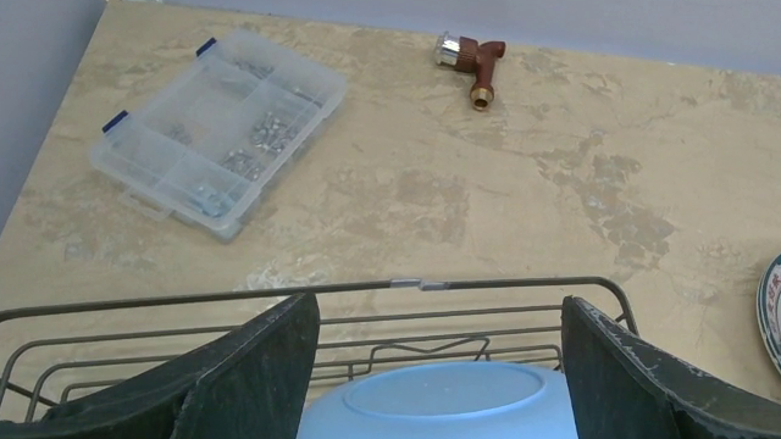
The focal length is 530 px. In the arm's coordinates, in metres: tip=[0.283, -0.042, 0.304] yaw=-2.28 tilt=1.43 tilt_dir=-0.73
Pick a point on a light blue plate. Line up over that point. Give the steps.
Light blue plate: at (448, 434)
Where the gripper would land: (399, 416)
Error right in the picture ≈ 0.022 m
Error up in the picture ≈ -0.010 m
Picture right, in the arm's axes = (cos(yaw), sin(yaw)) = (cos(-2.28), sin(-2.28)) = (-0.651, -0.759)
Picture up, in the arm's axes = (-sin(yaw), cos(yaw)) = (0.759, -0.651)
Move = error right * picture right + error up * picture up = 0.022 * (-0.651, -0.759) + (-0.010) * (0.759, -0.651) = (-0.022, -0.010) m
New position = tip + move = (0.283, -0.042) + (-0.022, -0.010) = (0.261, -0.052) m
Distance to move = sqrt((-0.022)^2 + (-0.010)^2) = 0.024 m
Lined up before the move (within 0.02 m)? 0.024 >= 0.02, so no
